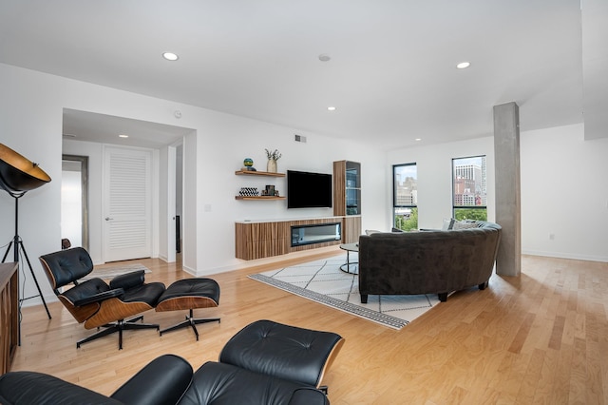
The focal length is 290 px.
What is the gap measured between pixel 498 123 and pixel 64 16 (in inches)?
217

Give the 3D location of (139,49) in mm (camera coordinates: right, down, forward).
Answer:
(-1654, -1530, 2893)

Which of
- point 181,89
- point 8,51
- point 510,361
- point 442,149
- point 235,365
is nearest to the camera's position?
point 235,365

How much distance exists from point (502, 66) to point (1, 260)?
601 cm

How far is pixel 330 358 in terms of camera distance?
1.61m

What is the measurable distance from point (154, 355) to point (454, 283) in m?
3.15

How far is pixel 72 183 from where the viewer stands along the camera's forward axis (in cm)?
523

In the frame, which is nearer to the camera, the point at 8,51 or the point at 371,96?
the point at 8,51

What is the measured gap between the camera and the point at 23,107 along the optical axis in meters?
3.31

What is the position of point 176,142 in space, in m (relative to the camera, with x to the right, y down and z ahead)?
(-2.45, -1.16, 5.52)

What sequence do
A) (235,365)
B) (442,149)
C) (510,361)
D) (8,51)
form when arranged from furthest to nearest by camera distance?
(442,149), (8,51), (510,361), (235,365)

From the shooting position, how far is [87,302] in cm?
225

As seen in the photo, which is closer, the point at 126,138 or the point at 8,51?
the point at 8,51

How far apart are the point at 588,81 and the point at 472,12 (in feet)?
6.24

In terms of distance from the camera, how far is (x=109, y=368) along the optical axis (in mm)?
2111

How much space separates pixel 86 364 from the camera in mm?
2160

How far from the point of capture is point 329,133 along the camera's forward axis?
6.53 m

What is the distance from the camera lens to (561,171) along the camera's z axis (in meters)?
5.82

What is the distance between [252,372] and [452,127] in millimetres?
6082

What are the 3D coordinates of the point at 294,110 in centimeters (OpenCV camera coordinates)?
(-15, -155, 486)

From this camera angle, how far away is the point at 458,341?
8.03ft

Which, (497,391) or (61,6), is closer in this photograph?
(497,391)

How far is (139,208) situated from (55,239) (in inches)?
98.6
